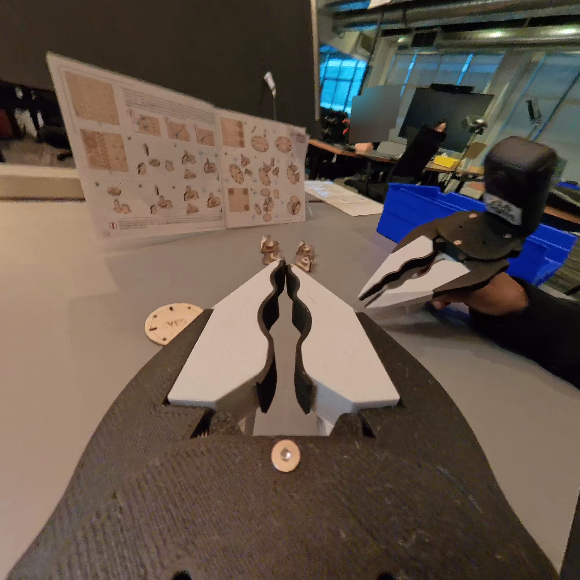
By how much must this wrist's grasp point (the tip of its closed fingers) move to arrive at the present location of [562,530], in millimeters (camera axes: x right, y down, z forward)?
(176, 170, 5)

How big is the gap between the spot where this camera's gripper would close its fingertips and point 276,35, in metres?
0.48

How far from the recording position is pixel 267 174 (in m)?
0.43

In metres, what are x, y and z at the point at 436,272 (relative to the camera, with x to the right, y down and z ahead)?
(0.147, -0.018, 0.244)

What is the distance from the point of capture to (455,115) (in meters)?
4.82

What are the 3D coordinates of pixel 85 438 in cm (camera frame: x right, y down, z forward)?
(-12.0, 8.8, 14.3)

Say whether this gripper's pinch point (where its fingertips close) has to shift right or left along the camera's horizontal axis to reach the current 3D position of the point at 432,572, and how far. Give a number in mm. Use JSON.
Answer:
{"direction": "right", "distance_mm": 22}

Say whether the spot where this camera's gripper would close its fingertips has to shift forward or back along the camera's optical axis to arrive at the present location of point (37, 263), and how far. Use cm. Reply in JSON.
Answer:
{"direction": "forward", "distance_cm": 9.8}

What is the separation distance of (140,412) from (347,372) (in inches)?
2.21

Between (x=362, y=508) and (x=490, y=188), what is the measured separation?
0.28 meters

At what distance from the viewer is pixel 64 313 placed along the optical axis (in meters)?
0.21

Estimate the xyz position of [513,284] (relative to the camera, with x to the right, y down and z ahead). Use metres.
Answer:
(0.260, -0.006, 0.283)

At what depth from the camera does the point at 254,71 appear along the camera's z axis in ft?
1.30

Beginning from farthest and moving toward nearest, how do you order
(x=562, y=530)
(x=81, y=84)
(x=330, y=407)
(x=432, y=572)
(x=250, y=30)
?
(x=250, y=30), (x=81, y=84), (x=562, y=530), (x=330, y=407), (x=432, y=572)

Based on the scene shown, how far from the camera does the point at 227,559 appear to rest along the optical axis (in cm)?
3.8

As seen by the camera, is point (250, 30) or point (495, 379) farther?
point (250, 30)

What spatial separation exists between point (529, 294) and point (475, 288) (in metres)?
0.12

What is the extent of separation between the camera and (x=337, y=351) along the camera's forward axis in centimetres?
7.9

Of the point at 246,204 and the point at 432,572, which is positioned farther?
the point at 246,204

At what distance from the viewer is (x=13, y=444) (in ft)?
0.44

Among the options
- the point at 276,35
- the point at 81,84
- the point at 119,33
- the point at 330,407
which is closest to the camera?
the point at 330,407

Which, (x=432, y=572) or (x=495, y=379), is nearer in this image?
(x=432, y=572)

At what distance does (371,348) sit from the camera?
0.263 feet

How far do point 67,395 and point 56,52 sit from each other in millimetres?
347

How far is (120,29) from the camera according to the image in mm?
284

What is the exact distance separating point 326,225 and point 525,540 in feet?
1.67
